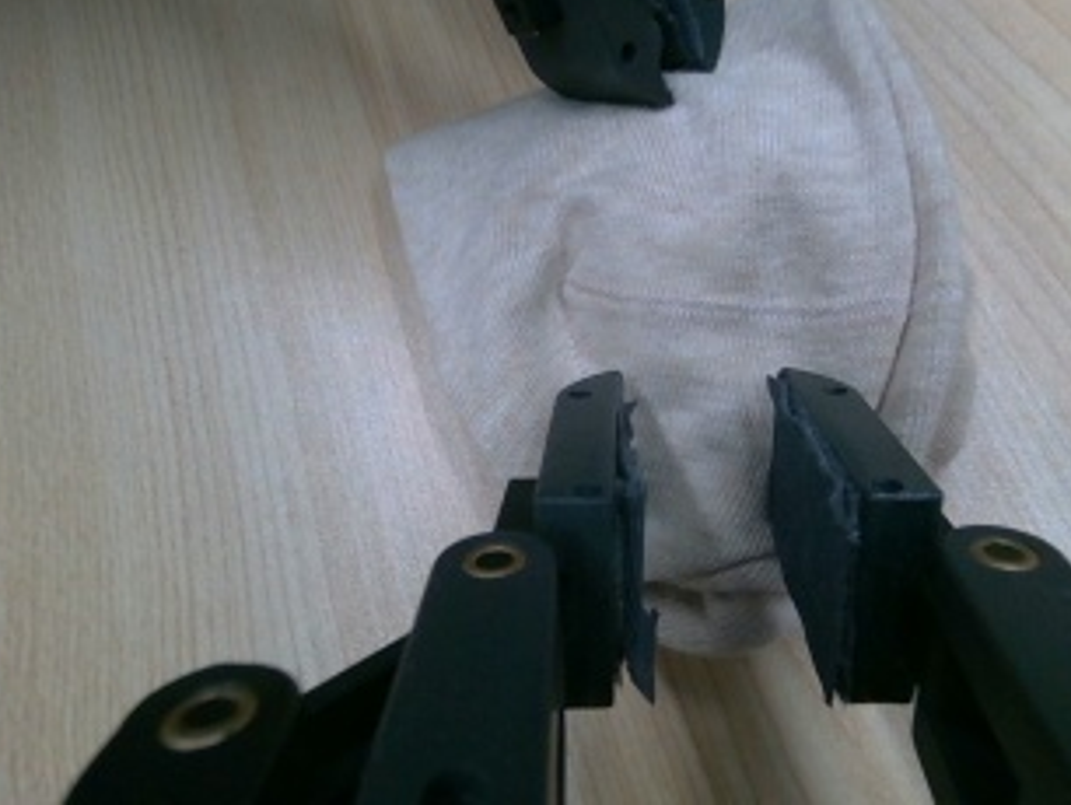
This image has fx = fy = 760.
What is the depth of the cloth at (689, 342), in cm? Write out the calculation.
True span ≈ 6.7 cm
Edges: (475, 440), (957, 221)
Span in the image = √((957 - 475)² + (440 - 221)²) = 529 px
Depth = focal length · true span / span in the image = 760 · 6.7 / 529 = 9.6 cm
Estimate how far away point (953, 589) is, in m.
0.062
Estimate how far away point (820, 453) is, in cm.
7.5
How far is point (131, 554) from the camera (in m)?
0.121
